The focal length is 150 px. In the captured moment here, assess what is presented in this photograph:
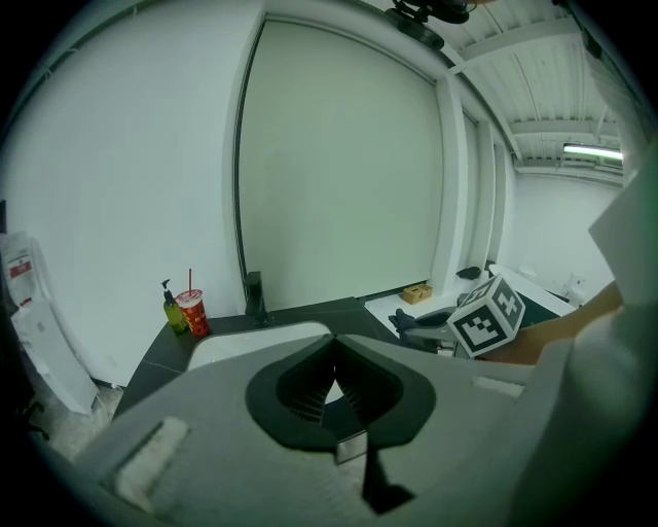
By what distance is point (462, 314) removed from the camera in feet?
0.477

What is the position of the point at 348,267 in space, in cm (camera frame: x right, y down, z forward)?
(11.5, 4.4, 94.7)

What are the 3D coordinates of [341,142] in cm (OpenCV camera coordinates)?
(6.8, -64.1, 72.2)

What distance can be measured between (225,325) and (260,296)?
17.4 centimetres

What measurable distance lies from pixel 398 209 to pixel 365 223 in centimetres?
28.5

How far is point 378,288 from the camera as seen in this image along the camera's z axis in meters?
1.097

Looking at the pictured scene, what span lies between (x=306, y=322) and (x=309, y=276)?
39.3 centimetres

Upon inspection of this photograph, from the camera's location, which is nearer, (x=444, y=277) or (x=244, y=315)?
(x=244, y=315)

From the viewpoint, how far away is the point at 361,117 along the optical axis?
70.9cm

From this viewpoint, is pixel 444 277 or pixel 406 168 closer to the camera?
pixel 406 168

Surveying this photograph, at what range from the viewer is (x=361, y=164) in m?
0.795

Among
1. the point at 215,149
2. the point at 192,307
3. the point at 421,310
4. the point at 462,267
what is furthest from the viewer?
the point at 462,267

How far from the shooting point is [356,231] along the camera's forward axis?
898 mm

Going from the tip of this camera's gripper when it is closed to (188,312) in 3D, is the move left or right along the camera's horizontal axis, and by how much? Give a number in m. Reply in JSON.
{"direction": "left", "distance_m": 0.420}

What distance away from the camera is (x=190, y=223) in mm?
449

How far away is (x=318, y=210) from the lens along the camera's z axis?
2.581 feet

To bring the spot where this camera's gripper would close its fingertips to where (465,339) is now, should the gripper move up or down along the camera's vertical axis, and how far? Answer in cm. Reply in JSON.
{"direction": "down", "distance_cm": 4.5}

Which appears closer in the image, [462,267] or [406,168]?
[406,168]

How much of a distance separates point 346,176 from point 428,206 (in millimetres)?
744

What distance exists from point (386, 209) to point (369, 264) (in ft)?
1.219

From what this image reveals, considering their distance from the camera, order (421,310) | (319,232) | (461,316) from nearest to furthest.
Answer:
(461,316) → (319,232) → (421,310)

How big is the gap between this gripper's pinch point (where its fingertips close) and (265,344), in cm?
41.7

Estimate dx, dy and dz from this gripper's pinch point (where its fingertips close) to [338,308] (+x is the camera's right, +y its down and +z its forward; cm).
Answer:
(2.9, 13.9, 48.7)

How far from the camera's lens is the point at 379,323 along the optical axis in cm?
50.9

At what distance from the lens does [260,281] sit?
1.535 ft

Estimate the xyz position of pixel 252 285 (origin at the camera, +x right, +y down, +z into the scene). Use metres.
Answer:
(-0.232, 0.077, 0.434)

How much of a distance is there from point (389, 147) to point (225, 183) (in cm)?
94.5
